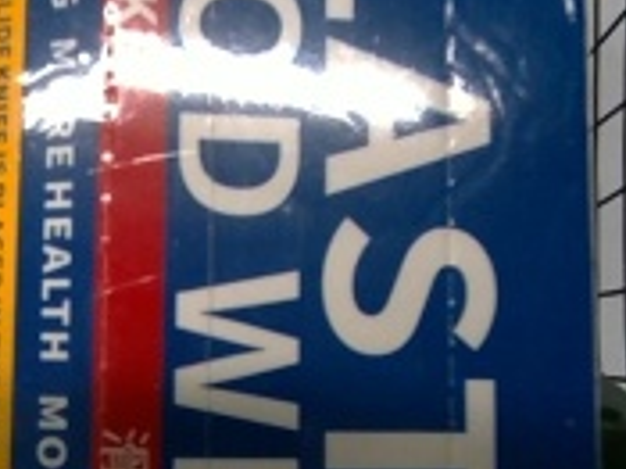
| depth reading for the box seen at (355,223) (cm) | 5.7 |
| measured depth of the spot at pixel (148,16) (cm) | 5.6 |
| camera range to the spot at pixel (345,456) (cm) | 5.4 |
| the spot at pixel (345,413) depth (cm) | 5.5 |
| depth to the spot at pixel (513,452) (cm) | 5.7 |
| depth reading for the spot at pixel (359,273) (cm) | 5.6 |
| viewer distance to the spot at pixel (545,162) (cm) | 6.0 |
